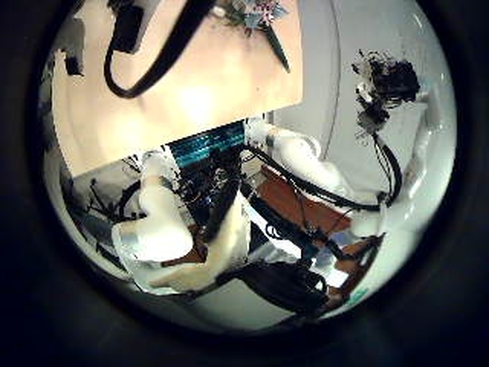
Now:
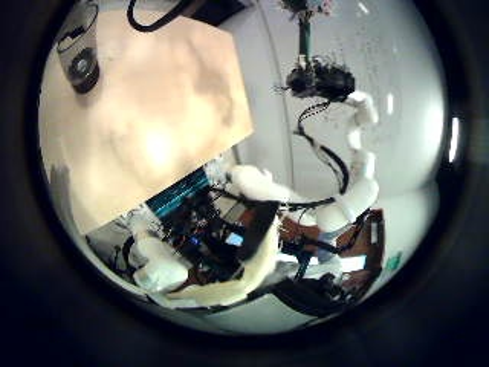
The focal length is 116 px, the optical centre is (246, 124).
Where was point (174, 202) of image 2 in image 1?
[201, 153]
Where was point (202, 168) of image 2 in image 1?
[240, 124]
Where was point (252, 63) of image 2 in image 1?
[310, 34]
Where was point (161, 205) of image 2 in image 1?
[185, 153]
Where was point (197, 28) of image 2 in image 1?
out of view
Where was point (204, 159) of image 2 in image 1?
[247, 113]
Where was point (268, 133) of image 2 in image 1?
[310, 113]
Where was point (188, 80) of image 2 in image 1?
hidden
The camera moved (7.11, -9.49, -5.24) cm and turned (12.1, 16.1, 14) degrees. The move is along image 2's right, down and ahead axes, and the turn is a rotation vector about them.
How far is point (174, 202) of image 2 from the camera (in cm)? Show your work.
In image 1: (201, 153)
Lens distortion: too large to triangulate
Depth ≈ 40.5 cm
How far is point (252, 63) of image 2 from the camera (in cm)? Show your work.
In image 1: (310, 34)
Lens distortion: too large to triangulate
Depth ≈ 117.6 cm
